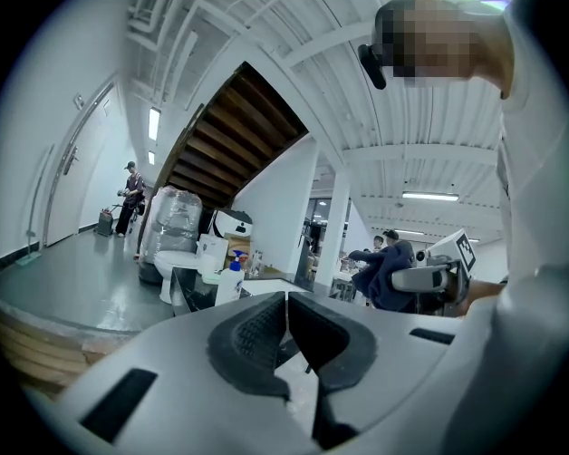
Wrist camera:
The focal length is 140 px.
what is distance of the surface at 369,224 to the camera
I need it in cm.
It's 507.3cm away.
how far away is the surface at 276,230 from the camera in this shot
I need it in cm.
180.3cm from the camera.
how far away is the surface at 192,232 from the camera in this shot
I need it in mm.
Close to 1430mm.
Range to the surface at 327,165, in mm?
About 3302mm.
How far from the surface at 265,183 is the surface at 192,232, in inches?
Around 53.2in, point to point.
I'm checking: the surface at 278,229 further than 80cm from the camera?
Yes.
